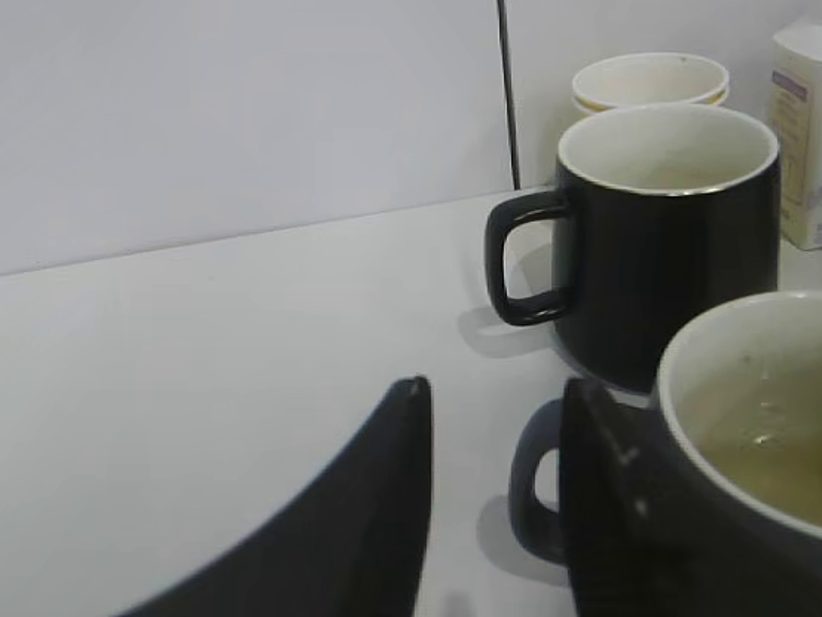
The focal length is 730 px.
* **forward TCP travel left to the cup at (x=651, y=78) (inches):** 11
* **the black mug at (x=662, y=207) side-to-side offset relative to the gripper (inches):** right: 2
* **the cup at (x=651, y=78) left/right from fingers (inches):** right: 3
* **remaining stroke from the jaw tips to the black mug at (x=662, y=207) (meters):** 0.13
